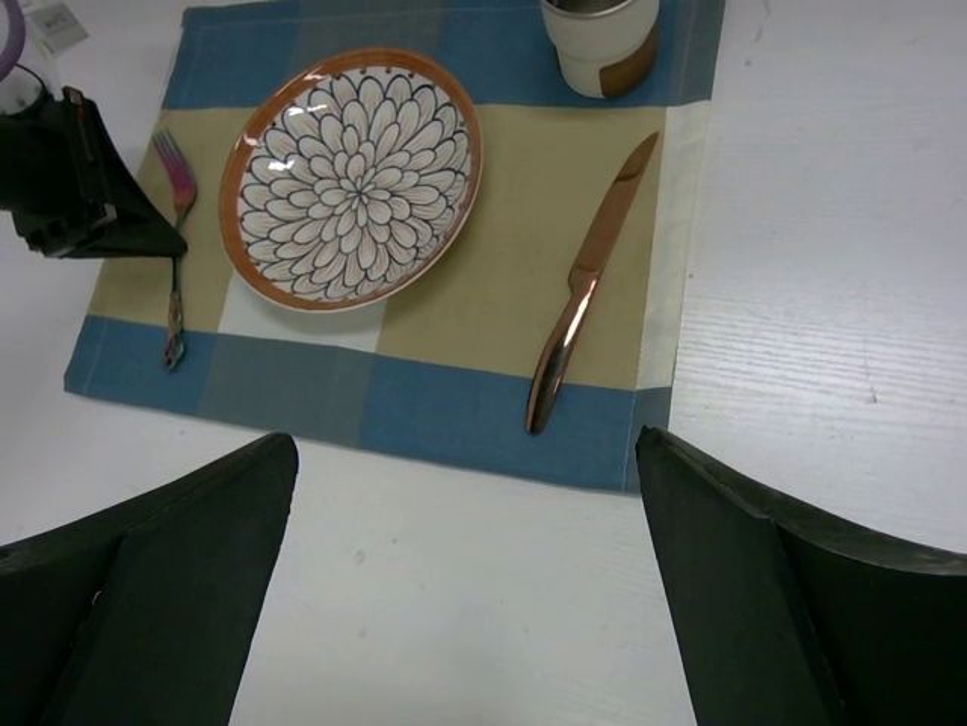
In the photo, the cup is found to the right of the gripper.
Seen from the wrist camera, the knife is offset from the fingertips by 72 mm right.
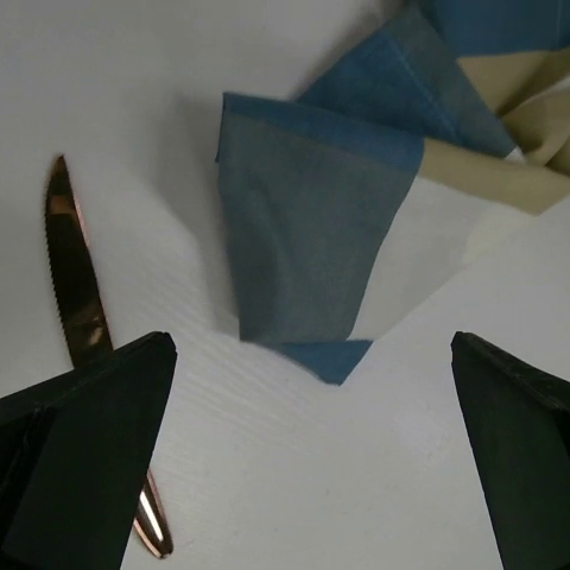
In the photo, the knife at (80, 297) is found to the left of the gripper.
